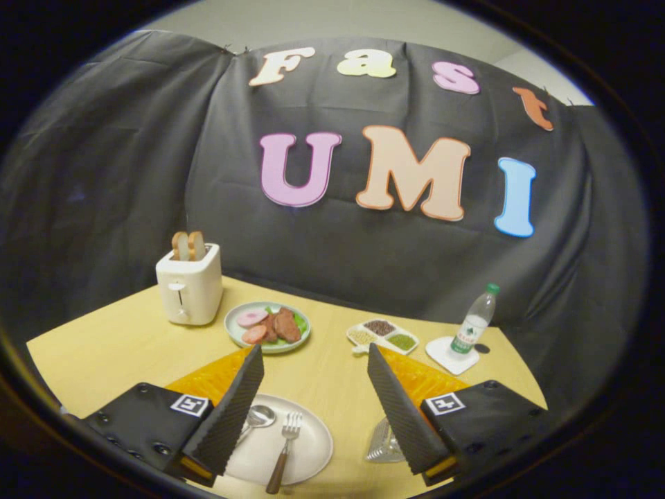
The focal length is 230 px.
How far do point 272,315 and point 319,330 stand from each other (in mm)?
132

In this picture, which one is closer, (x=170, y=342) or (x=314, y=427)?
(x=314, y=427)

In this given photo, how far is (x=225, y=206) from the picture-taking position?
2.744 ft

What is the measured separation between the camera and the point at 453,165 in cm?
62.1

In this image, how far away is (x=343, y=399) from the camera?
32.6 centimetres

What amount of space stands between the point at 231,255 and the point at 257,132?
0.593 metres

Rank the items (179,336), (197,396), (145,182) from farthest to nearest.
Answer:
(145,182)
(179,336)
(197,396)

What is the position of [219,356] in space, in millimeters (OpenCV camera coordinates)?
(-237, 258, 386)

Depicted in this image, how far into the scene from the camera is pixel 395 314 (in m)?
0.781

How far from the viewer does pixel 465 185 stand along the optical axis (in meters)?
0.625

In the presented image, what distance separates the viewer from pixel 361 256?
0.765 meters

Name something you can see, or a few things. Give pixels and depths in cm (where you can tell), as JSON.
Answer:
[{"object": "white plate", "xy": [310, 454]}, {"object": "wire cutlery holder", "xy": [383, 443]}, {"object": "white toaster", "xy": [190, 284], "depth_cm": 43.0}, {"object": "fork", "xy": [284, 449]}, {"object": "water bottle", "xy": [474, 322]}, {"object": "spoon", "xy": [258, 417], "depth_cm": 24.2}]

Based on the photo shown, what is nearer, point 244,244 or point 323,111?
point 323,111

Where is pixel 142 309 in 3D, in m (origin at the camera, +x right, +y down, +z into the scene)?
(-0.540, 0.190, 0.455)

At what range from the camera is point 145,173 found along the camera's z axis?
0.641 m

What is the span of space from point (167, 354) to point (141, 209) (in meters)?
0.718

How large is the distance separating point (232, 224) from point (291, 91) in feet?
2.229

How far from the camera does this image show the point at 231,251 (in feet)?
2.891
